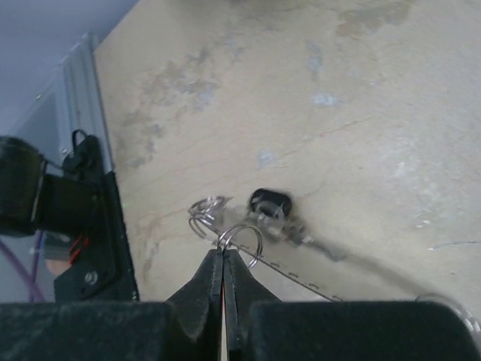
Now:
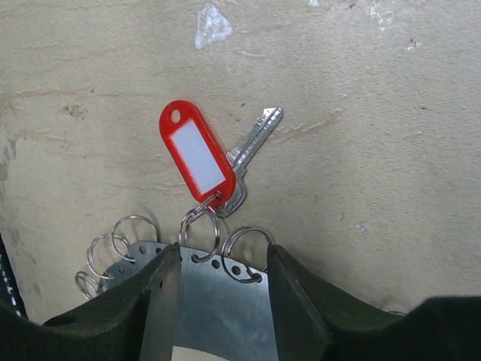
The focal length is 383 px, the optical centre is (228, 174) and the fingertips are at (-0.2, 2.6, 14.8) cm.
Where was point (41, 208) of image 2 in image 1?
[170, 280]
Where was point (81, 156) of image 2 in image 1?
[198, 239]
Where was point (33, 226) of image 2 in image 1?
[164, 294]
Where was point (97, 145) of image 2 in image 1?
[207, 231]
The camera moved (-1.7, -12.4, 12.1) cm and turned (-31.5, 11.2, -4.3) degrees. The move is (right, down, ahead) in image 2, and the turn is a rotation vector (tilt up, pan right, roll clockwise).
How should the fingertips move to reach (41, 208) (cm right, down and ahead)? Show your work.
Match in image 1: (170, 280)
Lens distortion: small
Without the rotation = (170, 280) rotated by (31.5, -11.2, 4.3) degrees = (88, 55)
Parallax in y = 55 - 208 = -153 px
Pixels from centre = 55 - 174 = -119 px
Depth = (focal length · move down - pixels from centre · move ahead) / parallax = (383 · (-12.4) - (-119) · 12.1) / (-153) = (-4749.2 - (-1439.9)) / (-153) = -3309.3 / (-153) = 21.6 cm
Right of the camera = (x - centre x) · depth / focal length = (41 - 228) · 21.6 / 383 = -10.5 cm
Down from the camera = (y - centre y) · depth / focal length = (208 - 174) · 21.6 / 383 = 1.9 cm
Offset = (right, down, depth) - fingertips = (-10.5, 1.9, 21.6) - (-0.2, 2.6, 14.8) = (-10.3, -0.7, 6.8) cm
Would the fingertips close on that exact spot? no
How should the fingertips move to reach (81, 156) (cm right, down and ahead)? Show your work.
Match in image 1: (198, 239)
Lens distortion: small
Without the rotation = (198, 239) rotated by (31.5, -11.2, 4.3) degrees = (117, 12)
Parallax in y = 12 - 156 = -144 px
Pixels from centre = 12 - 174 = -162 px
Depth = (focal length · move down - pixels from centre · move ahead) / parallax = (383 · (-12.4) - (-162) · 12.1) / (-144) = (-4749.2 - (-1960.2)) / (-144) = -2789 / (-144) = 19.4 cm
Right of the camera = (x - centre x) · depth / focal length = (81 - 228) · 19.4 / 383 = -7.4 cm
Down from the camera = (y - centre y) · depth / focal length = (156 - 174) · 19.4 / 383 = -0.9 cm
Offset = (right, down, depth) - fingertips = (-7.4, -0.9, 19.4) - (-0.2, 2.6, 14.8) = (-7.2, -3.5, 4.6) cm
Would the fingertips close on that exact spot? no
